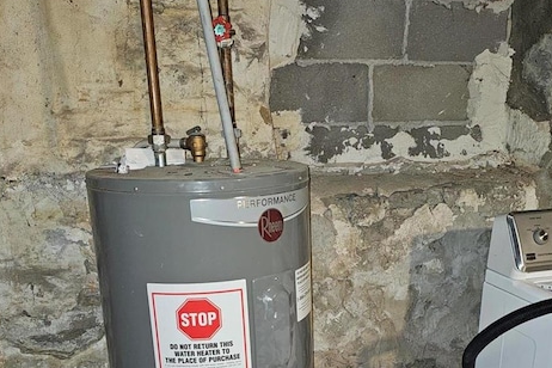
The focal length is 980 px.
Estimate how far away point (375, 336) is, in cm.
295.4
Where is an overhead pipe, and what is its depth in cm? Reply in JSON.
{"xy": [149, 48], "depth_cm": 239.6}
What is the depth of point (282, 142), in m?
2.740
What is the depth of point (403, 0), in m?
2.746
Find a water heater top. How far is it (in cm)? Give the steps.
Pixel: (202, 179)
Edges: (87, 182), (307, 175)
Span in pixels = sqrt((307 - 87)^2 + (182 - 175)^2) = 220 px
True span ≈ 46.4 cm
Depth = focal length * true span / span in pixels = 980 * 46.4 / 220 = 206.7 cm
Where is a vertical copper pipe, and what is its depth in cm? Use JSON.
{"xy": [224, 13], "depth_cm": 244.9}
